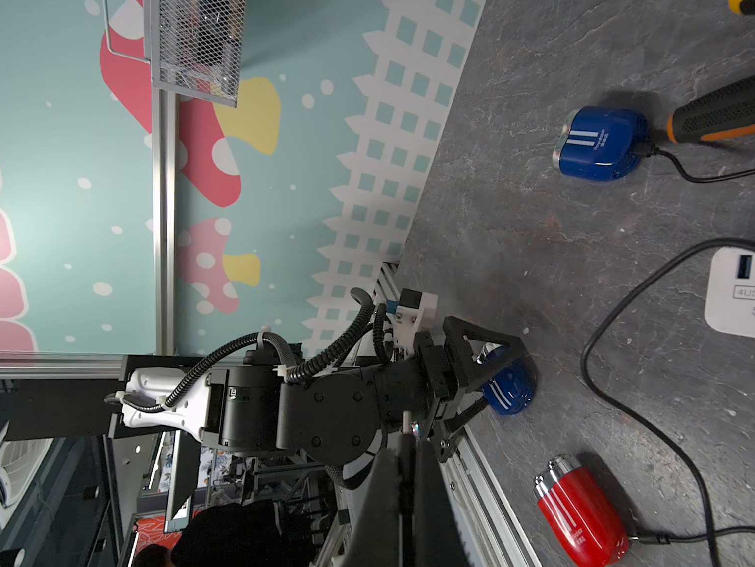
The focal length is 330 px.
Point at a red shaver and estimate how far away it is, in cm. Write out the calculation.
Location: (582, 517)
Edge pixels: (554, 530), (604, 496)
Apparent span = √((604 - 554)² + (530 - 496)²) = 60 px
Physical span ≈ 5.0 cm
Distance from the camera = focal length × physical span / apparent span = 330 × 5.0 / 60 = 27.5 cm
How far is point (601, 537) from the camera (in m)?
0.248
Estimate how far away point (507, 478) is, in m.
0.369
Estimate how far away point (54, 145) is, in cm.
48.8
